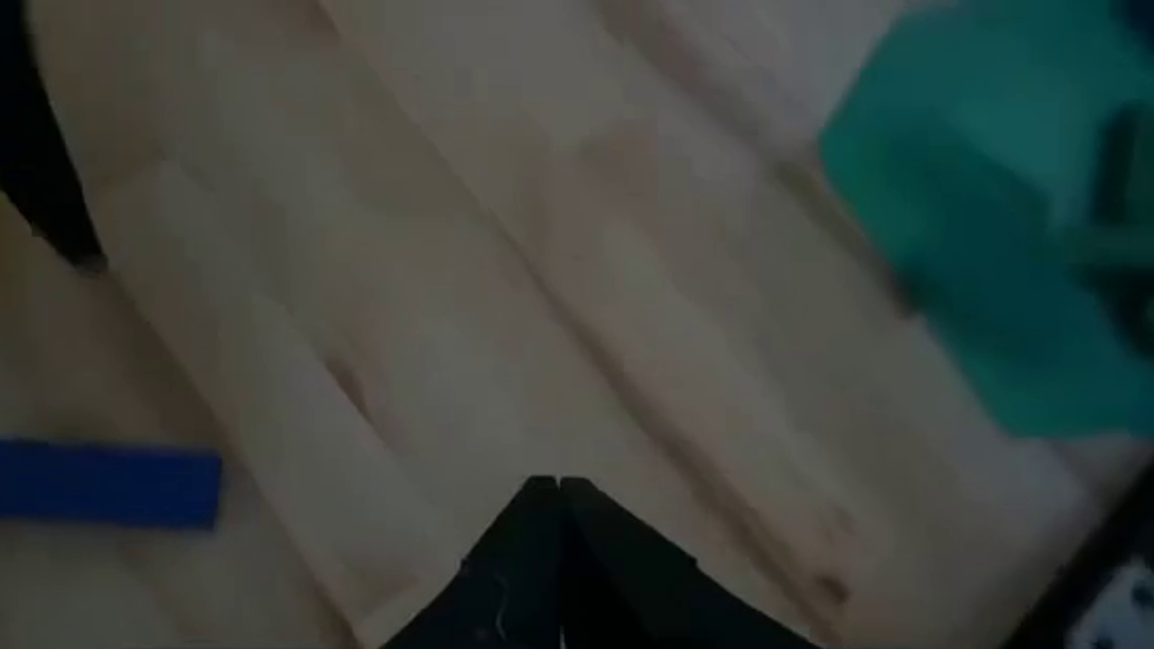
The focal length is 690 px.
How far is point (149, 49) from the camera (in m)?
0.28
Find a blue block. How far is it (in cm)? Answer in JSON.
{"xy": [30, 478], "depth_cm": 21.6}
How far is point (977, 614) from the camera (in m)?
0.27
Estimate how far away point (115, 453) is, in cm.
22.1
